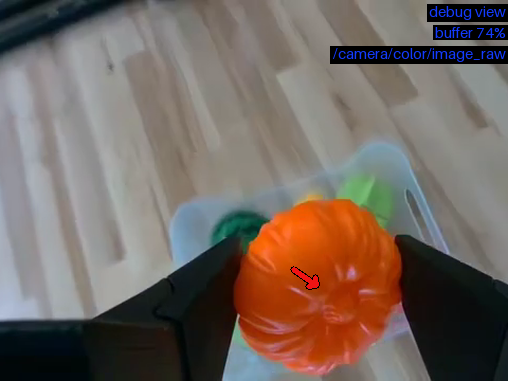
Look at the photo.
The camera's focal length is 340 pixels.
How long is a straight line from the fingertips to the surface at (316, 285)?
2.1 centimeters
